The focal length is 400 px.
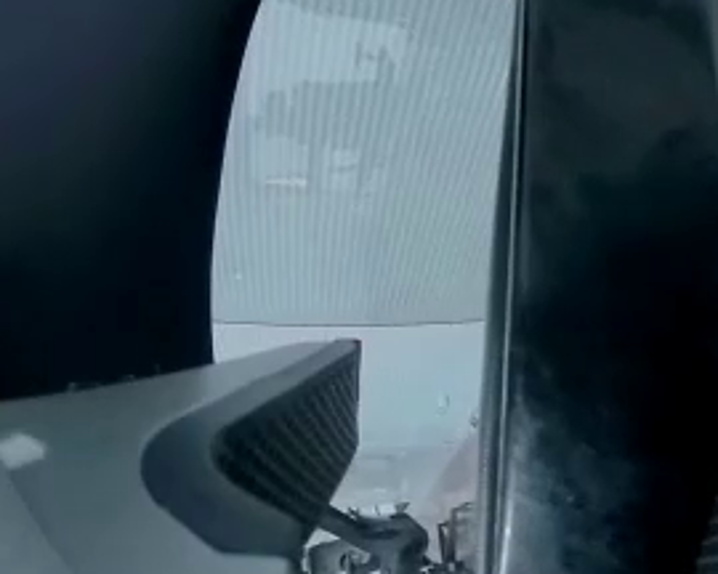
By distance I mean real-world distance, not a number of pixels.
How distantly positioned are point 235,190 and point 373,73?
16.93 inches

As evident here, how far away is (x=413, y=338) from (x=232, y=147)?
87.8 centimetres

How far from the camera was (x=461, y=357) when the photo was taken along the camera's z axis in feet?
5.201

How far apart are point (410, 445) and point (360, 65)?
199.5 centimetres

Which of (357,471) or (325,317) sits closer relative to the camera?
(325,317)

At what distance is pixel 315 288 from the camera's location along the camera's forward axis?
123.5 centimetres

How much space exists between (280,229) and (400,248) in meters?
0.315

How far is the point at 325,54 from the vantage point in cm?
72.6

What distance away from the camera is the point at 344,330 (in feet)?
4.560

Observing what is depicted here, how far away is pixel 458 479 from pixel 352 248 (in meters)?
2.009

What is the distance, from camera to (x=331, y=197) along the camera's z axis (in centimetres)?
99.1

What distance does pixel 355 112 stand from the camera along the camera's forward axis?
820 millimetres

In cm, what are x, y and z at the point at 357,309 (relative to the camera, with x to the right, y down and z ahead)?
(-0.4, 6.9, 131.5)

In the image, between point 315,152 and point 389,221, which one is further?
point 389,221

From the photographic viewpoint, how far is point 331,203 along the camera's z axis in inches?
39.47

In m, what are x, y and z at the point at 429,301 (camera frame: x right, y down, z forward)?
(0.217, 0.050, 1.303)

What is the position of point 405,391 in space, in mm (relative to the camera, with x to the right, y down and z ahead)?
(179, 440, 1758)

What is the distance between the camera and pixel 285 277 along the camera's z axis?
3.928 feet

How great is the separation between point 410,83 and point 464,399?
4.940 ft

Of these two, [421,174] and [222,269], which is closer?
[421,174]

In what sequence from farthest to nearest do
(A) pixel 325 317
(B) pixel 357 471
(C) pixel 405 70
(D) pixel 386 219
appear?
(B) pixel 357 471
(A) pixel 325 317
(D) pixel 386 219
(C) pixel 405 70

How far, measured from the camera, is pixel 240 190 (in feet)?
3.191

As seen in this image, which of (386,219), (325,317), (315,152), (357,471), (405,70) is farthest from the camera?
(357,471)
